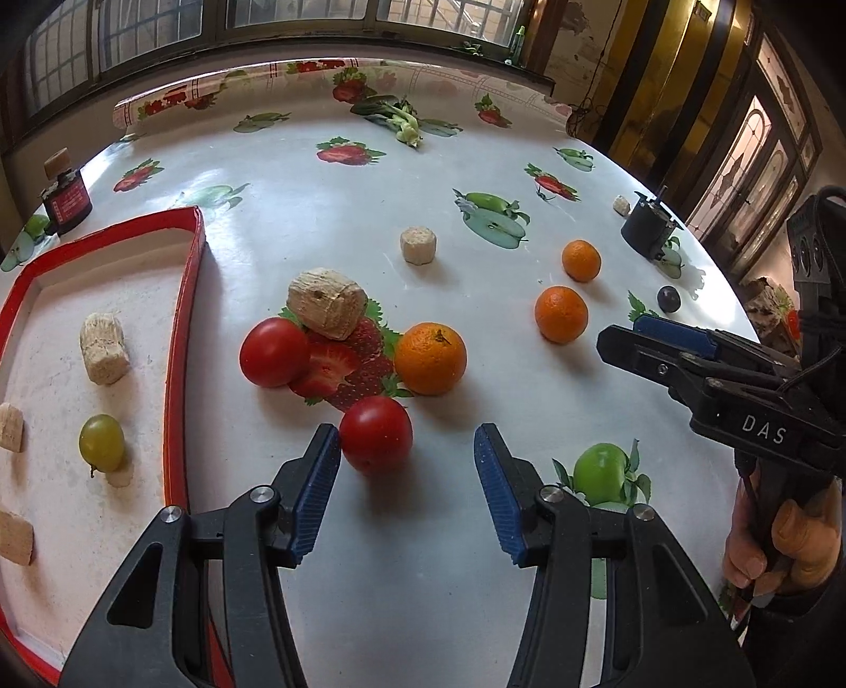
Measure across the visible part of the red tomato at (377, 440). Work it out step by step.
Actual size ≈ 3.1 cm
Edges: (368, 396), (384, 472)
Apparent size = √((384 − 368)² + (472 − 396)²) = 78 px
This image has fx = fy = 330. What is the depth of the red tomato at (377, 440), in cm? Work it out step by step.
Depth = focal length × actual size ÷ apparent size = 330 × 3.1 ÷ 78 = 13.1 cm
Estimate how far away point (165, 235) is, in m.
0.181
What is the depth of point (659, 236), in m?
0.284
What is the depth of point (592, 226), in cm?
31.7
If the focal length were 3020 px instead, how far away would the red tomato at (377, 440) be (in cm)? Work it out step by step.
Depth = focal length × actual size ÷ apparent size = 3020 × 3.1 ÷ 78 = 120.0 cm
